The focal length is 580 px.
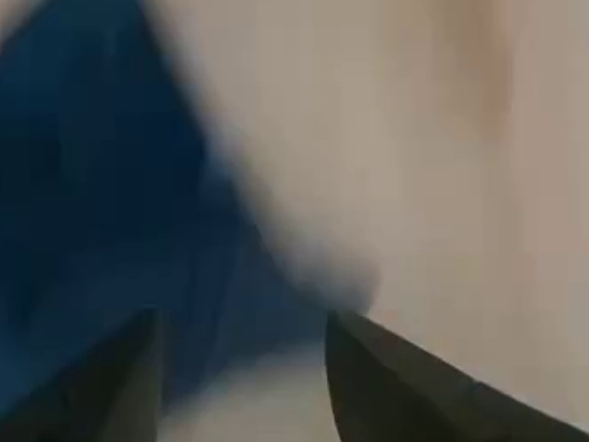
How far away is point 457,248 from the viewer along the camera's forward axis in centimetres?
22.9

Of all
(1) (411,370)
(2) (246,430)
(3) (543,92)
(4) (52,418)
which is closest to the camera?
(4) (52,418)

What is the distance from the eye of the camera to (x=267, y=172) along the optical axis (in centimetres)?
23.0

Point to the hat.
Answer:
(25, 267)

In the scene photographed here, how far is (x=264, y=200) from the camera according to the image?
0.749 ft

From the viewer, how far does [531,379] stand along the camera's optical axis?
224mm

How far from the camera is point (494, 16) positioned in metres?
0.242

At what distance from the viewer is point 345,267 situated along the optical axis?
22.6cm

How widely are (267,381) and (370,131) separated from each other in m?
0.104

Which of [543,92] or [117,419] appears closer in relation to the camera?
[117,419]

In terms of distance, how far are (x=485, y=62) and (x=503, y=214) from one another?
60mm

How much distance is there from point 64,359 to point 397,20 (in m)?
0.190

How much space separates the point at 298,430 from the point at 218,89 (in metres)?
0.137

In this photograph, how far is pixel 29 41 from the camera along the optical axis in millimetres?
234

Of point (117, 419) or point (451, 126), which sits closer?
point (117, 419)

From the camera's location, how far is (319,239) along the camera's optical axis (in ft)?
0.745

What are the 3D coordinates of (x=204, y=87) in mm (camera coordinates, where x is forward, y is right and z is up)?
(234, -37, 54)

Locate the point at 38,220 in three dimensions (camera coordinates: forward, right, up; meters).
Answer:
(0.223, -0.105, 0.001)
